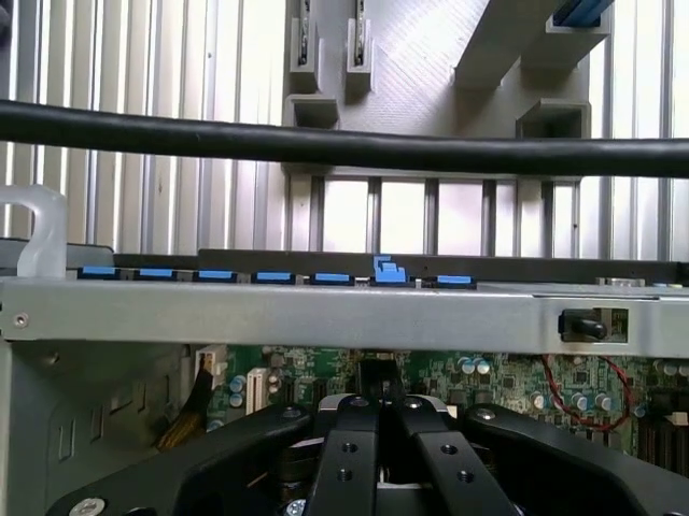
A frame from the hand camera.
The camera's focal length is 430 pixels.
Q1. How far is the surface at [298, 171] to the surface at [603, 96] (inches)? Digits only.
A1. 8.6

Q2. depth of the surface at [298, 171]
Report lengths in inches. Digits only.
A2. 11.6

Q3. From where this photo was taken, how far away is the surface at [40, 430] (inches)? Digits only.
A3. 5.6

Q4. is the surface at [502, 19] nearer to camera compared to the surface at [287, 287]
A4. no

